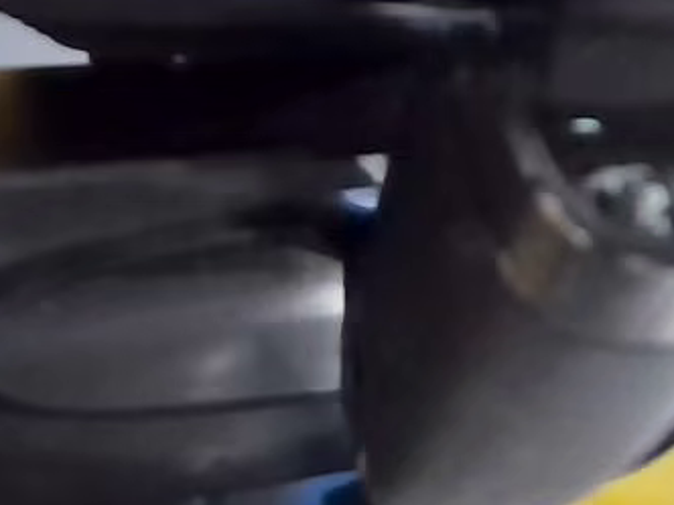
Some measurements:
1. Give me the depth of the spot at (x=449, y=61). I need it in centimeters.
5.1 centimeters
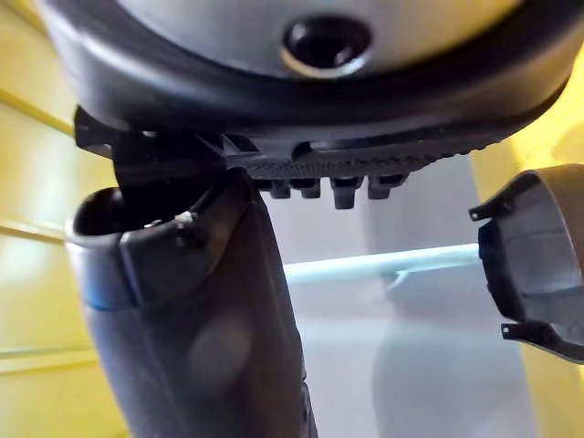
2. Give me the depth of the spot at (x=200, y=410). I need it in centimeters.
6.3 centimeters
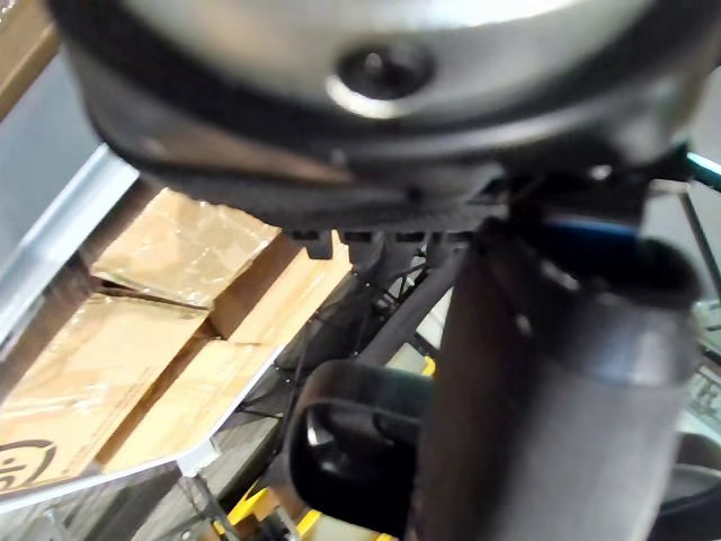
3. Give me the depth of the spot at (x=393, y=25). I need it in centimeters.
4.1 centimeters
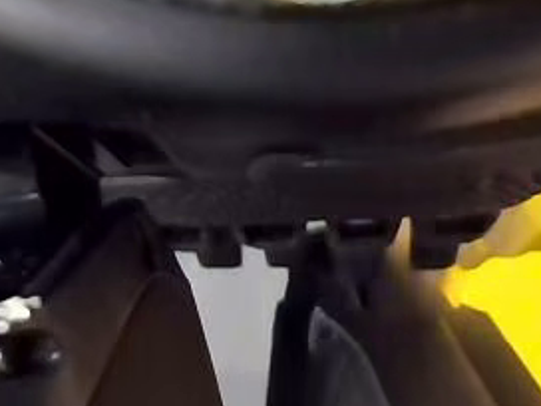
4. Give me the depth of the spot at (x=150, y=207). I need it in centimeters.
8.3 centimeters
